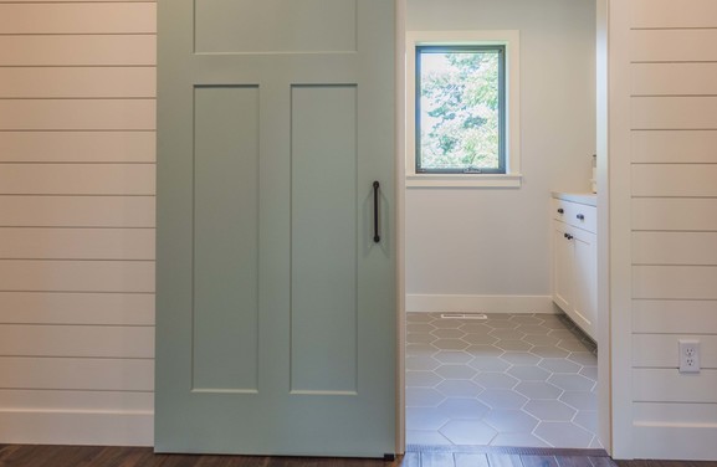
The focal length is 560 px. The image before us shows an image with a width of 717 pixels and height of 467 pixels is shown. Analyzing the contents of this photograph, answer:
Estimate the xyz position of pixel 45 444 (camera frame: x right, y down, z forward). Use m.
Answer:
(-1.22, 0.81, 2.38)

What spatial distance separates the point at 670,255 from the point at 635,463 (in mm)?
788

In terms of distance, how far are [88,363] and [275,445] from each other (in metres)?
0.81

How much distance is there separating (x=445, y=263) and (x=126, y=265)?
2.56m

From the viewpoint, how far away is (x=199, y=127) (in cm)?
219

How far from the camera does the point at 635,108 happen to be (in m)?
2.07

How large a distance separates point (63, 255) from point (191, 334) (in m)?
0.61

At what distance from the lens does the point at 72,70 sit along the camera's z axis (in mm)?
2238

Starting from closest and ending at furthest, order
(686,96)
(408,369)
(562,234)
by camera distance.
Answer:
1. (686,96)
2. (408,369)
3. (562,234)

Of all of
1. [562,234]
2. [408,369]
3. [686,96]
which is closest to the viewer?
[686,96]

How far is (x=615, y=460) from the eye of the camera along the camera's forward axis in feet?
7.16

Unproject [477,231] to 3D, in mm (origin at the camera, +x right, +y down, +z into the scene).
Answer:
(912, -24, 4256)

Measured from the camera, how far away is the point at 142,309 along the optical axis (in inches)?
90.9

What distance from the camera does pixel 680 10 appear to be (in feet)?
6.60

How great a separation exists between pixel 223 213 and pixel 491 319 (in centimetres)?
252

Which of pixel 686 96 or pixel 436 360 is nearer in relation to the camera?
pixel 686 96

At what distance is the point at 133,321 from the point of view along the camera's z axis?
2.32 m

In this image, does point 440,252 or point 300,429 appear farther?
point 440,252

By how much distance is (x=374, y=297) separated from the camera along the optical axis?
219cm

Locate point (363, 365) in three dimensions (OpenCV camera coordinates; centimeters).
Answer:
(2, 49, 221)

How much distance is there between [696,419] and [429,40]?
3.04m

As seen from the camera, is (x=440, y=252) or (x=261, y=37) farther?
(x=440, y=252)

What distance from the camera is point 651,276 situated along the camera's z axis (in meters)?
2.13
